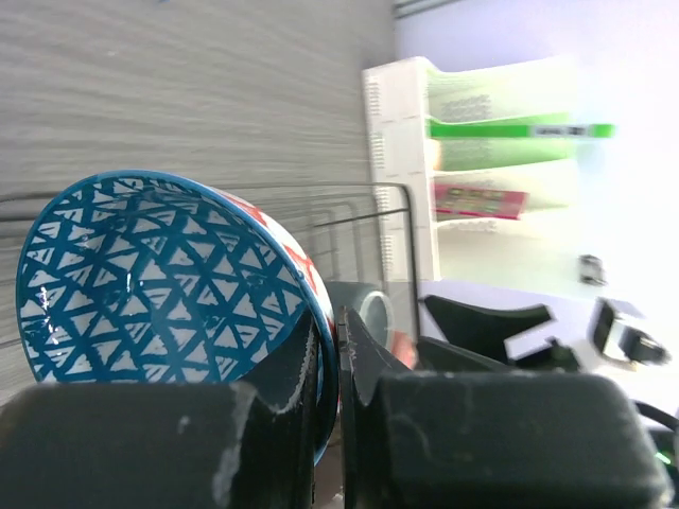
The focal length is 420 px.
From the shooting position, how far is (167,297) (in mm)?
173

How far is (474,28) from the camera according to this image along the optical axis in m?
0.771

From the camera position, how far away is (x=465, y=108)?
783 millimetres

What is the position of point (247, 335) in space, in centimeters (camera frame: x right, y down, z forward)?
(-3.8, 3.2, 17.1)

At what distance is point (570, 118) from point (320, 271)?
547mm

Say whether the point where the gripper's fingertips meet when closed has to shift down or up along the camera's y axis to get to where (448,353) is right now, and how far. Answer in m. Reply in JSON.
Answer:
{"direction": "down", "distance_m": 0.055}

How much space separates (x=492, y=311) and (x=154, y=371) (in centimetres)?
32.4

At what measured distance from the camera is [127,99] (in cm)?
28.7

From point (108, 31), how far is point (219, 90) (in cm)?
10.1

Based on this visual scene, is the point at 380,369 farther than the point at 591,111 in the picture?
No

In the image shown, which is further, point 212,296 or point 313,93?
point 313,93

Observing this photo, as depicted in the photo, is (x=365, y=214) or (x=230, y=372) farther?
(x=365, y=214)

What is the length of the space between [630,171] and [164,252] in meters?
0.785

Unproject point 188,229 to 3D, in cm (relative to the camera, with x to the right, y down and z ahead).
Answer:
(-5.9, -1.1, 16.1)

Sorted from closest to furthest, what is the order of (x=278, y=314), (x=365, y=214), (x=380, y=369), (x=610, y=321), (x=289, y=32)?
(x=380, y=369) → (x=278, y=314) → (x=610, y=321) → (x=289, y=32) → (x=365, y=214)

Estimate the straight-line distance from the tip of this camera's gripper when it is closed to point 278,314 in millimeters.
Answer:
25

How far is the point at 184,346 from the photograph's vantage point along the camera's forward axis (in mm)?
174

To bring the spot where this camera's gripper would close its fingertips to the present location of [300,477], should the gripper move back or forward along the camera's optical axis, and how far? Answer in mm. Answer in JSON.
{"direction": "back", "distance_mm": 83}

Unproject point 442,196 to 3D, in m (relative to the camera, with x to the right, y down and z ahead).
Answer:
(0.180, -0.105, 0.731)

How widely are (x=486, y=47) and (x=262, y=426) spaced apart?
0.878 meters

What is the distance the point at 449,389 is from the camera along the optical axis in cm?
3.4

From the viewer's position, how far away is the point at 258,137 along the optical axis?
0.408 m

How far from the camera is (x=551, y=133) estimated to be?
53.4cm

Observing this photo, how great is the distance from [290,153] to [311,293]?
1.200 ft

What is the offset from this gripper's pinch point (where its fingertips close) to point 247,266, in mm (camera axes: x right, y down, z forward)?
(-33, -14, 14)

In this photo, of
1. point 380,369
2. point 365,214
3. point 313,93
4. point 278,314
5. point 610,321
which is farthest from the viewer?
point 365,214

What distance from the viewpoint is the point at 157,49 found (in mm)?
309
